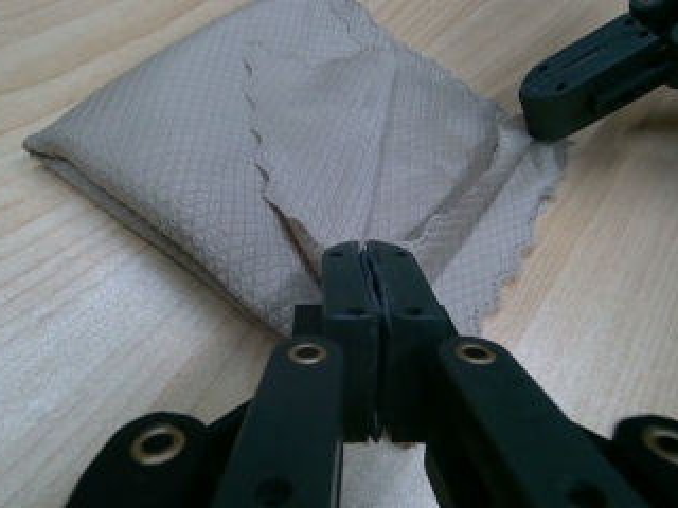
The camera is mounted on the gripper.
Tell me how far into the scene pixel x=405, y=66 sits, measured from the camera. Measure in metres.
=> 0.175 m
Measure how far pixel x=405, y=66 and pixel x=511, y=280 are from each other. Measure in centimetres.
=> 8.9 cm
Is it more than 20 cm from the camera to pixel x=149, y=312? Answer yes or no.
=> No
